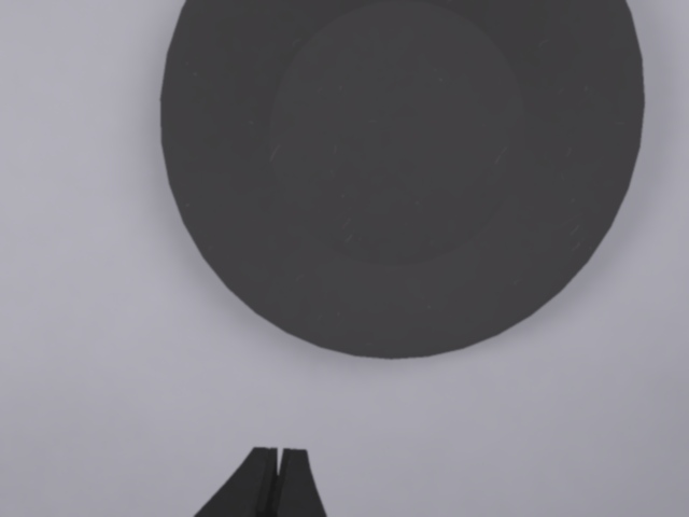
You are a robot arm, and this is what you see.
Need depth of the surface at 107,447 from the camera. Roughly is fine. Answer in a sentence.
The z-distance from the camera to the surface at 107,447 is 255 millimeters.
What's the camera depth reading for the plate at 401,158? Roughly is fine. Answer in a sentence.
The photo places the plate at 401,158 at a depth of 204 millimeters.
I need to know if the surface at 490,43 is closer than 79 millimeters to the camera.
No
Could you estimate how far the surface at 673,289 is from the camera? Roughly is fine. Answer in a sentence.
The depth of the surface at 673,289 is 227 millimeters.
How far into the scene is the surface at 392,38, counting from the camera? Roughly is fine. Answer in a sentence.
In camera coordinates, the surface at 392,38 has a depth of 190 millimeters.
